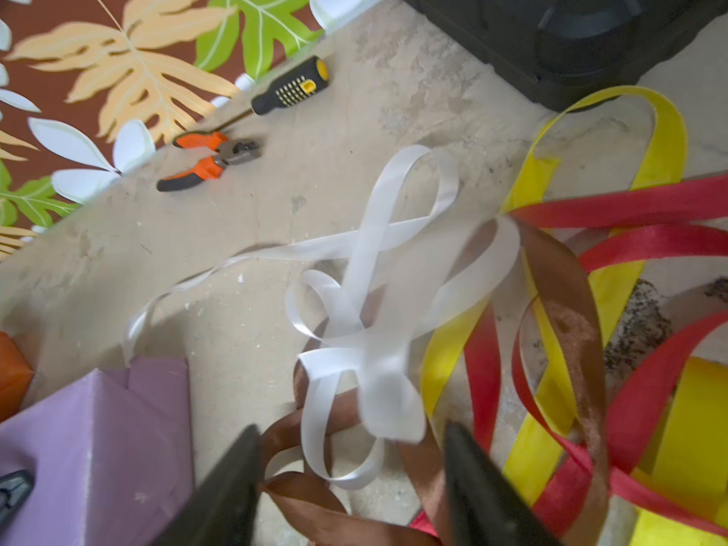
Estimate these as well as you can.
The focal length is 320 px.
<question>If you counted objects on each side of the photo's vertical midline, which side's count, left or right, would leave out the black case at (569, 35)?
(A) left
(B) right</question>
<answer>(A)</answer>
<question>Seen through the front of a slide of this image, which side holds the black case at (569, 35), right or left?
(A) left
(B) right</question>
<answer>(B)</answer>
